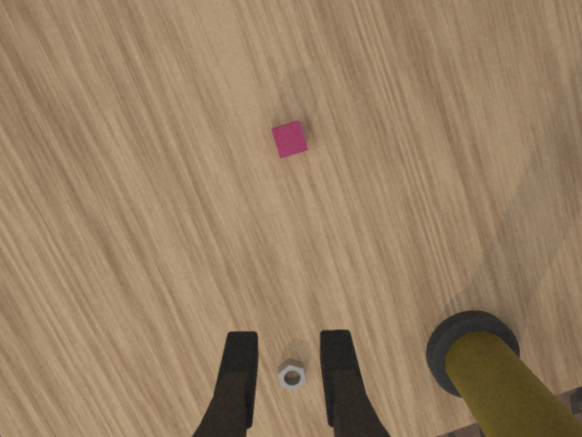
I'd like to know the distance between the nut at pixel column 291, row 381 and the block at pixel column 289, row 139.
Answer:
around 245 mm
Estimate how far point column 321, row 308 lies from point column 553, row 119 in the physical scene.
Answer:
around 279 mm
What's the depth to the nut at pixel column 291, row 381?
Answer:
around 489 mm
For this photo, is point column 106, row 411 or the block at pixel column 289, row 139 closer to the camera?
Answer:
the block at pixel column 289, row 139
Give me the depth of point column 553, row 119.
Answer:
around 442 mm
